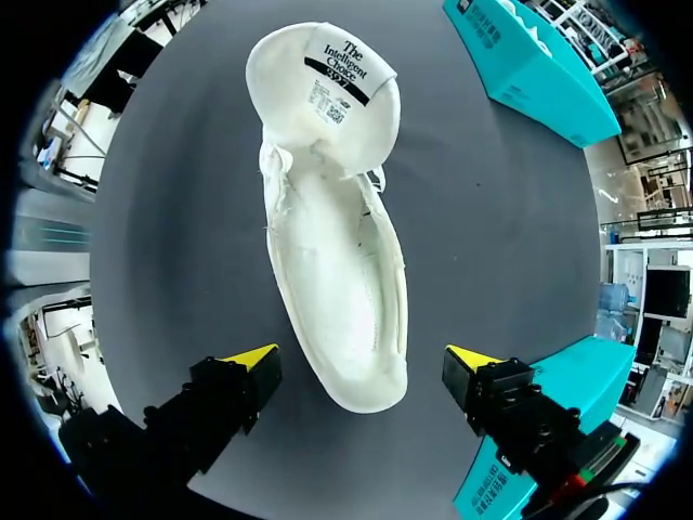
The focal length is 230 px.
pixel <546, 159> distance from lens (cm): 25.8
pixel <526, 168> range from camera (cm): 24.9
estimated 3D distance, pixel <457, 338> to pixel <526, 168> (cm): 26.4
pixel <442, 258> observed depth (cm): 23.0
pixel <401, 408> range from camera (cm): 22.7
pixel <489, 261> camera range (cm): 23.8
